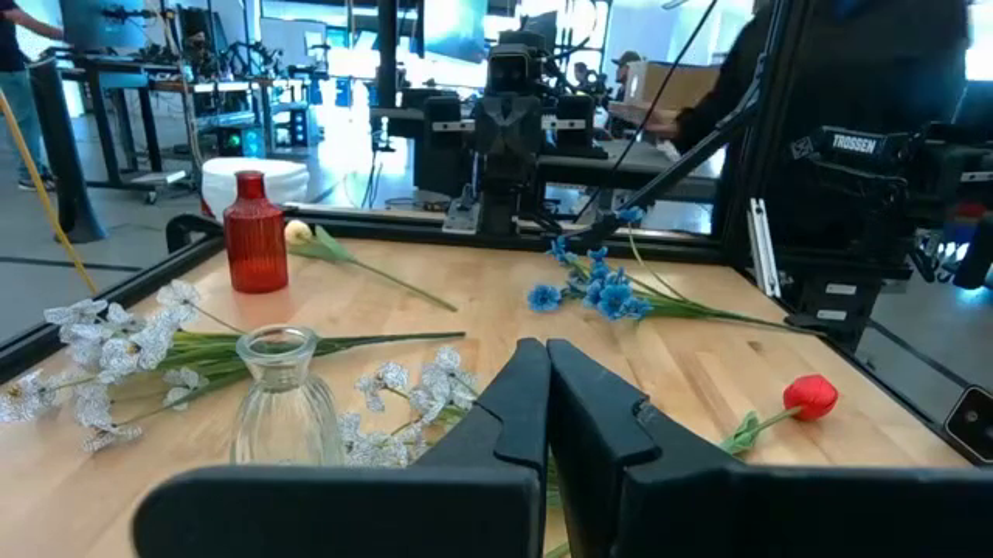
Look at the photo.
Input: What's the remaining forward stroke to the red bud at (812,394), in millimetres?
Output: 246 mm
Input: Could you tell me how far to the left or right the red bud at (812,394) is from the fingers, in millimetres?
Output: Right by 236 mm
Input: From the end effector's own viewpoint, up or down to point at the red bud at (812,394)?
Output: Down
